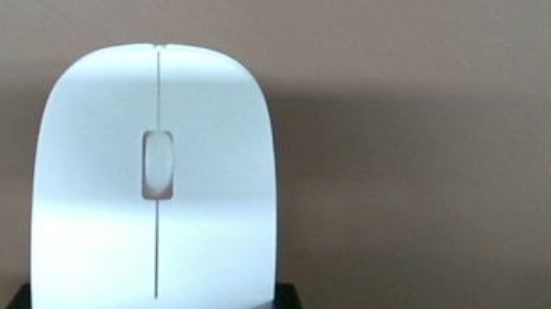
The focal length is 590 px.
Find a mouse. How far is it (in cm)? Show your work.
Location: (152, 221)
Edges: (31, 246), (276, 246)
Size in pixels = 276 - 31 = 245 px
Physical size ~ 5.7 cm
Depth = focal length * physical size / size in pixels = 590 * 5.7 / 245 = 13.7 cm
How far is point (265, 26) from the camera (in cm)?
18.8
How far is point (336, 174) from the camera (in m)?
0.196
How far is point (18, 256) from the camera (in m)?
0.192
